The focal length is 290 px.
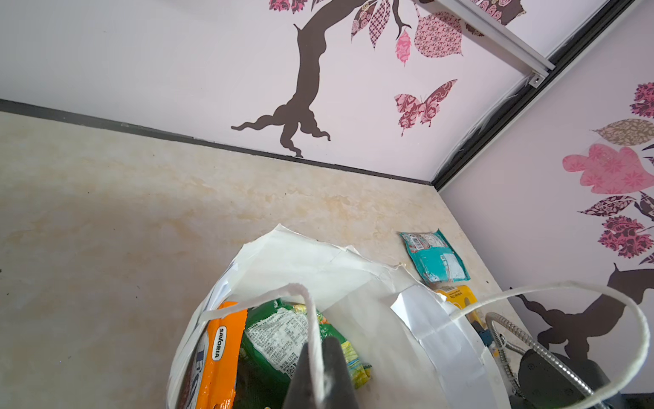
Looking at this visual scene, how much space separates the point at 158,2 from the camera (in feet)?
1.377

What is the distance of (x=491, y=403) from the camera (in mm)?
225

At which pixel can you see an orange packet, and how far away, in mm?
(214, 373), 226 mm

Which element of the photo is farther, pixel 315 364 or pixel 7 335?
pixel 7 335

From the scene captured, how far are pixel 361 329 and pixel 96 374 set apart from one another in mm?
286

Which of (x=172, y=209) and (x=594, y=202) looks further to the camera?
(x=594, y=202)

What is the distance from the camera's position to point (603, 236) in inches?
27.13

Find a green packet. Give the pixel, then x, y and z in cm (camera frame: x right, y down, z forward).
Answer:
(285,341), at (-4.6, 13.7, 31.0)

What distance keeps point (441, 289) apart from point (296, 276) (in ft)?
1.647

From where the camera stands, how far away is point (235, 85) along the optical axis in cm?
55.6

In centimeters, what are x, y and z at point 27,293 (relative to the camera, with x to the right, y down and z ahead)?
(-33.4, 9.3, 31.0)

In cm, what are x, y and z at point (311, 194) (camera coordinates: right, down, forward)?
(-3.6, -2.3, 65.1)

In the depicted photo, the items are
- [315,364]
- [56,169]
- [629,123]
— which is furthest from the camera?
[629,123]

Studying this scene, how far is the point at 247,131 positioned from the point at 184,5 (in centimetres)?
24.9

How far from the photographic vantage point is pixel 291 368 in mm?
307

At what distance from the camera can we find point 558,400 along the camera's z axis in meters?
0.282

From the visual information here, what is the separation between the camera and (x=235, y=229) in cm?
49.4

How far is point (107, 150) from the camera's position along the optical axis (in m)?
0.460

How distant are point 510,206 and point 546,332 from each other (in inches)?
12.51
